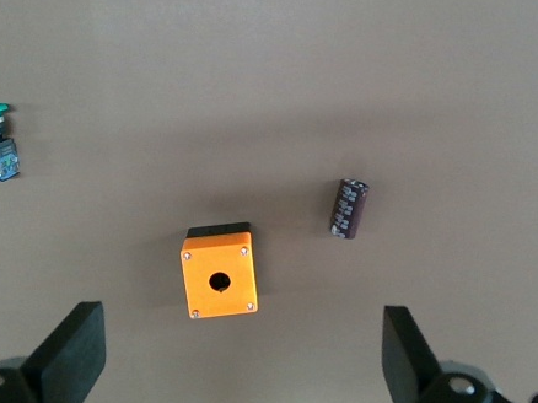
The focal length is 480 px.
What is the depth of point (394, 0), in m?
0.504
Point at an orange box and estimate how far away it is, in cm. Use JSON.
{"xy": [218, 259], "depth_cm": 48.8}
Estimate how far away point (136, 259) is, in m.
0.546
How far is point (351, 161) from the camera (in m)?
0.538
